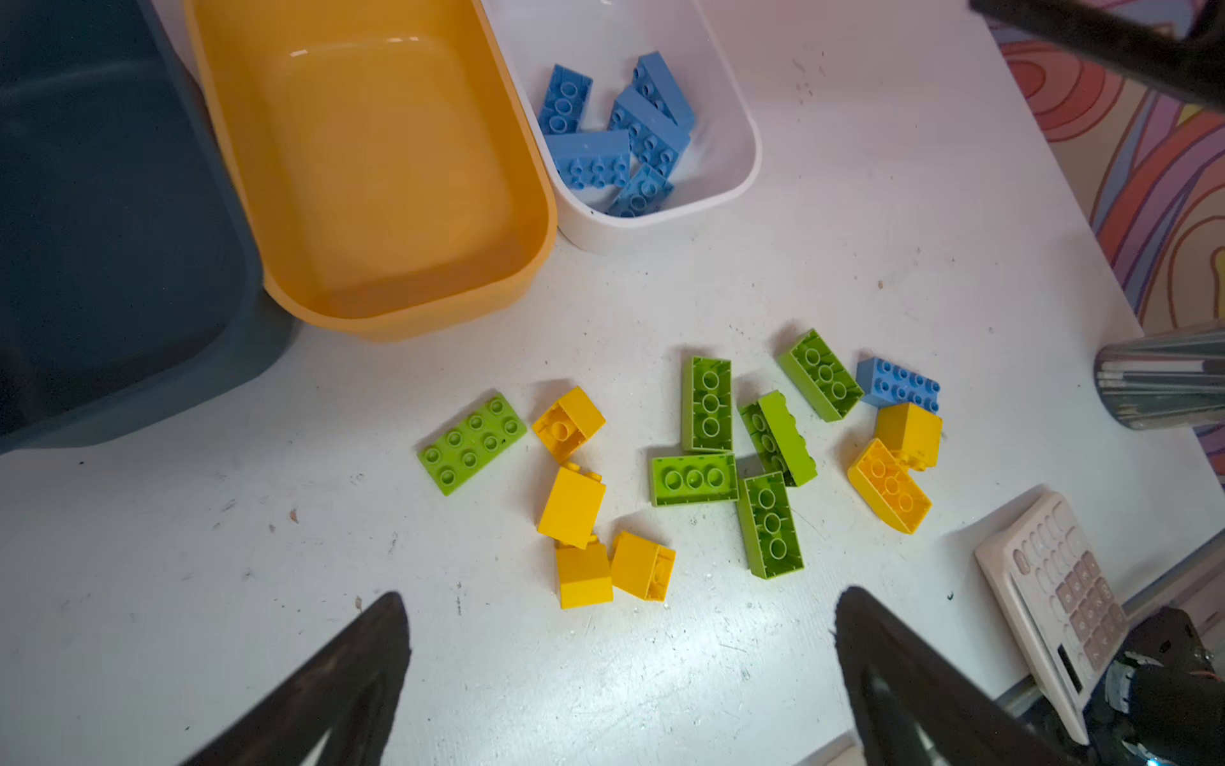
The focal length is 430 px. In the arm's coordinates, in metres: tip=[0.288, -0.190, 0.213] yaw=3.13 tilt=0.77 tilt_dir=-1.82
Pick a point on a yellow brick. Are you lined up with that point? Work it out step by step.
Yellow brick: at (644, 562)
Where the gripper would land, going straight down: (541, 545)
Gap right in the image ≈ 0.063 m
Gap up in the image ≈ -0.009 m
Image right, in the arm's axes = (cos(yaw), sin(yaw)) = (cos(3.13), sin(3.13)) = (-1.000, 0.012)
Image up, in the arm's axes = (-sin(yaw), cos(yaw)) = (-0.012, -1.000)
Move = gap right · image right + gap up · image up = 0.063 · (-1.000, 0.012) + (-0.009) · (-0.012, -1.000) = (-0.063, 0.010) m
Target = tip + move = (0.288, -0.190) + (-0.063, 0.010) = (0.225, -0.180) m
Distance to move = √((-0.063)² + 0.010²) = 0.064 m
Lined up (within 0.02 m)? 0.064 ≥ 0.02, so no
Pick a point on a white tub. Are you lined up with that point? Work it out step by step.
White tub: at (589, 36)
Where the gripper would land, going straight down: (541, 545)
Gap right in the image ≈ 0.022 m
Gap up in the image ≈ 0.395 m
Image right, in the arm's axes = (cos(yaw), sin(yaw)) = (cos(3.13), sin(3.13)) = (-1.000, 0.012)
Image up, in the arm's axes = (-sin(yaw), cos(yaw)) = (-0.012, -1.000)
Move = gap right · image right + gap up · image up = 0.022 · (-1.000, 0.012) + 0.395 · (-0.012, -1.000) = (-0.027, -0.395) m
Target = tip + move = (0.288, -0.190) + (-0.027, -0.395) = (0.261, -0.585) m
Distance to move = √((-0.027)² + (-0.395)²) = 0.396 m
Lined up (within 0.02 m)? 0.396 ≥ 0.02, so no
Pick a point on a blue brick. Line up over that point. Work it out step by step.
Blue brick: at (890, 387)
Where the gripper would land, going straight down: (541, 545)
Gap right in the image ≈ 0.275 m
Gap up in the image ≈ 0.110 m
Image right, in the arm's axes = (cos(yaw), sin(yaw)) = (cos(3.13), sin(3.13)) = (-1.000, 0.012)
Image up, in the arm's axes = (-sin(yaw), cos(yaw)) = (-0.012, -1.000)
Move = gap right · image right + gap up · image up = 0.275 · (-1.000, 0.012) + 0.110 · (-0.012, -1.000) = (-0.276, -0.107) m
Target = tip + move = (0.288, -0.190) + (-0.276, -0.107) = (0.012, -0.297) m
Distance to move = √((-0.276)² + (-0.107)²) = 0.296 m
Lined up before the move (within 0.02 m)? 0.296 ≥ 0.02, so no
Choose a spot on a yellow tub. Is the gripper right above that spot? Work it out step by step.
Yellow tub: at (385, 163)
Where the gripper would land, going straight down: (541, 545)
Gap right in the image ≈ -0.125 m
Gap up in the image ≈ 0.248 m
Image right, in the arm's axes = (cos(yaw), sin(yaw)) = (cos(3.13), sin(3.13)) = (-1.000, 0.012)
Image up, in the arm's axes = (-sin(yaw), cos(yaw)) = (-0.012, -1.000)
Move = gap right · image right + gap up · image up = -0.125 · (-1.000, 0.012) + 0.248 · (-0.012, -1.000) = (0.122, -0.249) m
Target = tip + move = (0.288, -0.190) + (0.122, -0.249) = (0.410, -0.439) m
Distance to move = √(0.122² + (-0.249)²) = 0.277 m
Lined up (within 0.02 m)? 0.277 ≥ 0.02, so no
